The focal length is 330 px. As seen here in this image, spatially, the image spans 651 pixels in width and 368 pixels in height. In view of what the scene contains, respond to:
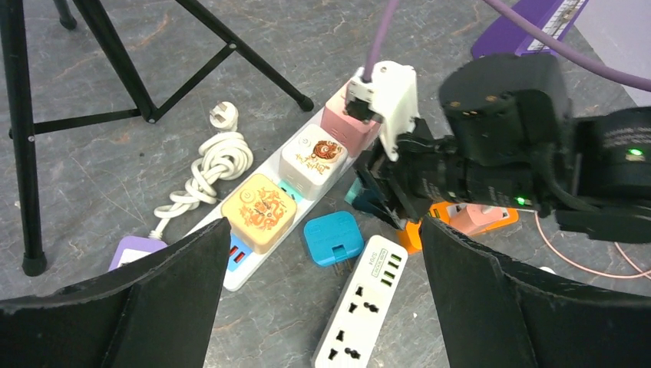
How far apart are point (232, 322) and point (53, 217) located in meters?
0.23

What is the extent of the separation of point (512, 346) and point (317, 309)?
0.32 m

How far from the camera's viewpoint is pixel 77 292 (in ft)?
0.23

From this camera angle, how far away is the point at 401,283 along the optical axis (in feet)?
1.31

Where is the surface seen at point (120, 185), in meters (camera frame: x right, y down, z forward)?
(-0.251, -0.001, 0.393)

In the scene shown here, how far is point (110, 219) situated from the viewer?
1.232 feet

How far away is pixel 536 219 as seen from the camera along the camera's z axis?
1.523 feet

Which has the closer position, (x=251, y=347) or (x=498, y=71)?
(x=498, y=71)

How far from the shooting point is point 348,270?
1.299ft

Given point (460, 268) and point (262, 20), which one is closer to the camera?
point (460, 268)

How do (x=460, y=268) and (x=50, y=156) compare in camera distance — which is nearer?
(x=460, y=268)

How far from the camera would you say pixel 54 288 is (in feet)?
1.11

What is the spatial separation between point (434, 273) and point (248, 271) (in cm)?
26.0

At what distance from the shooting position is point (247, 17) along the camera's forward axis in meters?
0.53

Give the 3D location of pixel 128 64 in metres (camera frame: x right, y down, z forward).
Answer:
(-0.205, -0.123, 0.334)

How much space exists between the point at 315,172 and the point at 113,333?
0.28 meters

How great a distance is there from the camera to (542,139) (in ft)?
0.68
